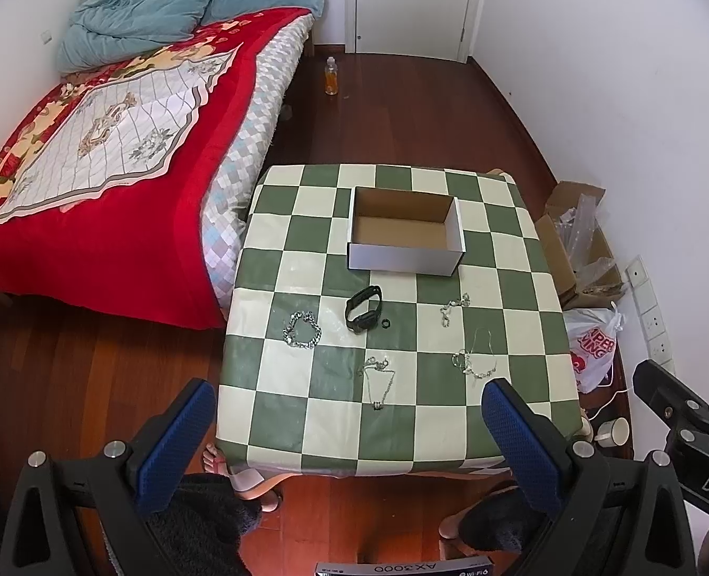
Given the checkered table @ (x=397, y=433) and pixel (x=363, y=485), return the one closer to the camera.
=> checkered table @ (x=397, y=433)
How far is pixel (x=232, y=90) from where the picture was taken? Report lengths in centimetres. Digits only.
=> 73.1
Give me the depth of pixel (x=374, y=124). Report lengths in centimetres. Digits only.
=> 144.0
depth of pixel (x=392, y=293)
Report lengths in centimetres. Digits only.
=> 50.3
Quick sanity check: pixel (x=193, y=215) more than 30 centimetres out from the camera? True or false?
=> true
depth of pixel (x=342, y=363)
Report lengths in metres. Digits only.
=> 0.449
